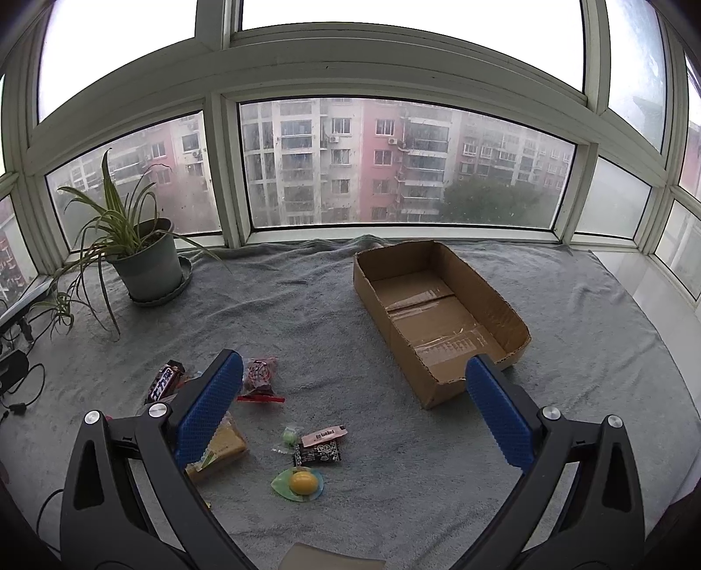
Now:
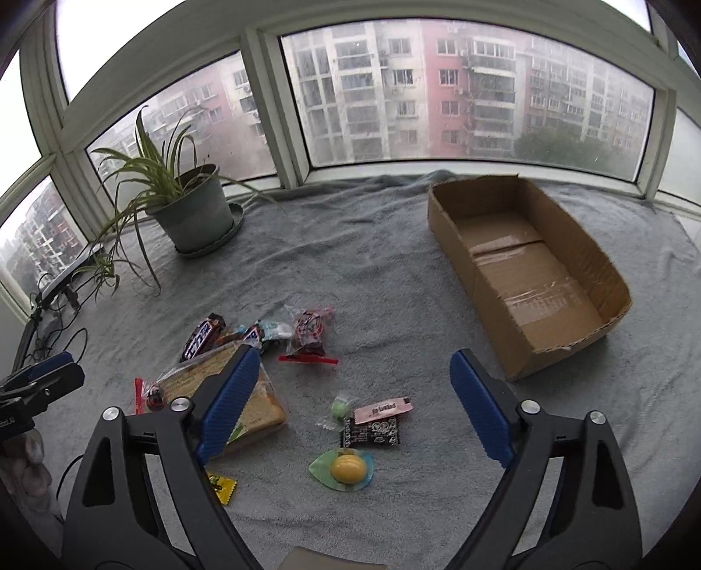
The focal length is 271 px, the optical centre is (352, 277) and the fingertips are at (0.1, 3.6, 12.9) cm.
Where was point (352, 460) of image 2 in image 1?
[305, 475]
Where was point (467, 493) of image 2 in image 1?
[403, 494]
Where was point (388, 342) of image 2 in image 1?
[323, 383]
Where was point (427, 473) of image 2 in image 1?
[367, 482]
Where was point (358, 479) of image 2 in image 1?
[312, 490]
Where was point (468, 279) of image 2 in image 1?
[386, 332]
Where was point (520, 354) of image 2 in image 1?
[429, 387]
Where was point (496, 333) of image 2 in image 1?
[410, 373]
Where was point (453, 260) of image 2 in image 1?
[374, 316]
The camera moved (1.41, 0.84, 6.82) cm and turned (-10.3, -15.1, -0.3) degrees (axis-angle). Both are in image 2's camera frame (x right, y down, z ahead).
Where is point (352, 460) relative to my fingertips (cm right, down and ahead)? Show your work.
In image 1: (305, 475)
Lens distortion: too large to triangulate
Depth by eye ≈ 17.8 cm
Right of the camera ≈ 0.0 cm
Down from the camera ≈ 14.3 cm
From the fingertips = (right, down, depth) − fingertips = (0.0, 14.3, 17.8) − (0.1, 3.6, 12.9) = (-0.1, 10.7, 4.9) cm
Between the fingers? no
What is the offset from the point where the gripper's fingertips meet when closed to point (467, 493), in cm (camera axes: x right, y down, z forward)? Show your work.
In image 1: (403, 494)
Lens distortion: large, but it mostly cancels out here
With the camera's turn undone = (403, 494) rotated by (10.3, 15.1, 0.3) degrees = (470, 437)
Parallax in y = 437 − 493 = -56 px
Pixels from centre = 437 − 277 = 160 px
Depth = (focal length × move down − pixels from centre × move ahead) / parallax = (271 × 0.84 − 160 × 6.82) / (-56) = (227.64 − 1091.2) / (-56) = -863.56 / (-56) = 15.4 cm
Right of the camera ≈ 9.4 cm
Down from the camera ≈ 17.7 cm
From the fingertips = (right, down, depth) − fingertips = (9.4, 17.7, 15.4) − (0.1, 3.6, 12.9) = (9.3, 14.1, 2.5) cm
Between the fingers? no
